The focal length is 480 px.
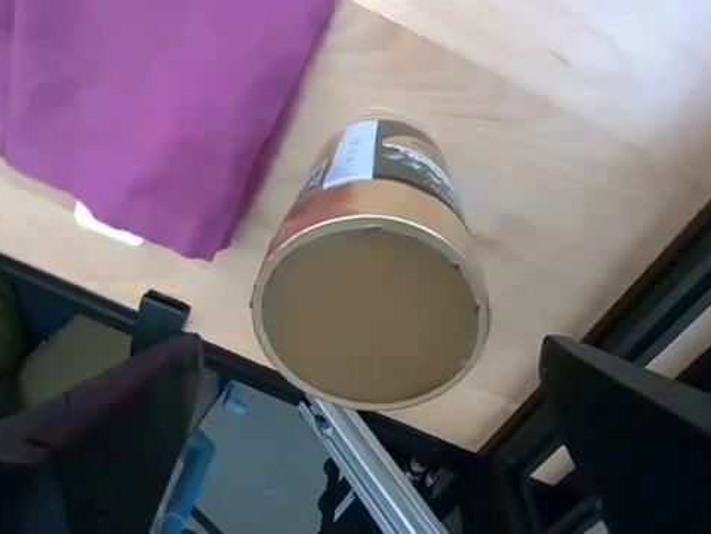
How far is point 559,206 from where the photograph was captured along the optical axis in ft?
0.711

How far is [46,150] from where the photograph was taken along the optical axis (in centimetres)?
18.3

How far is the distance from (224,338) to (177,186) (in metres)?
0.113

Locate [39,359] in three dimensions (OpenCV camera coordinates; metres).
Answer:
(-0.405, 0.119, 0.584)

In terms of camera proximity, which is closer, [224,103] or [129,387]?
[129,387]

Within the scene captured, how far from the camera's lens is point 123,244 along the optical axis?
0.792 feet

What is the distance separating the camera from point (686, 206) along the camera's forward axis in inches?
8.37

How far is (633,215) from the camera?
0.216 metres

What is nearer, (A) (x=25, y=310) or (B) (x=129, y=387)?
(B) (x=129, y=387)

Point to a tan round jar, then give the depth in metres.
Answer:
(371, 303), 0.116 metres

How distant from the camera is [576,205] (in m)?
0.216

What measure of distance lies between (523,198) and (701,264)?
7.6 centimetres

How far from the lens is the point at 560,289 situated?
0.237 m

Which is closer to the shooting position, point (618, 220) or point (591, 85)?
point (591, 85)

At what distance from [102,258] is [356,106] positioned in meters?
0.156

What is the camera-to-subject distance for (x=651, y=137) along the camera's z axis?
0.200 m

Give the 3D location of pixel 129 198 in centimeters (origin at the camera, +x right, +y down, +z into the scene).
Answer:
(-8.7, -2.6, 17.8)

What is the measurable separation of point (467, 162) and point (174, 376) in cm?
16.0
